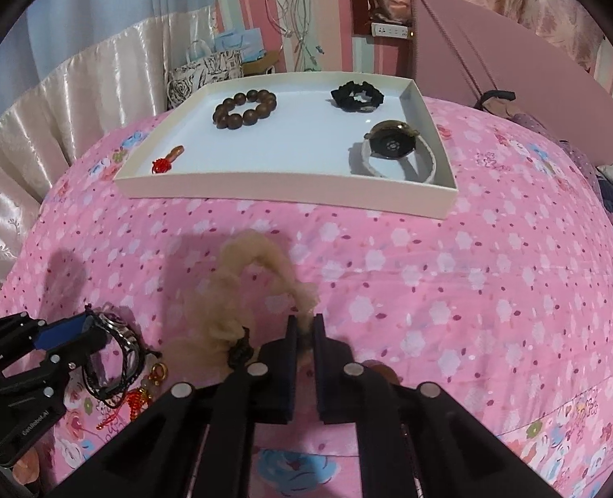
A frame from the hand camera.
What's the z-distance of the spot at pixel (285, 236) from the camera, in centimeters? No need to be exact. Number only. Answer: 18
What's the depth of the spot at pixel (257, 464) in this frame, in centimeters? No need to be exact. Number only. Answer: 10
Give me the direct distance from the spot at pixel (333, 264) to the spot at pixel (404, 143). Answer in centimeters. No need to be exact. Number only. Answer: 13
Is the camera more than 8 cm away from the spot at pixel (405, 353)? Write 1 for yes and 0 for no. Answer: 1
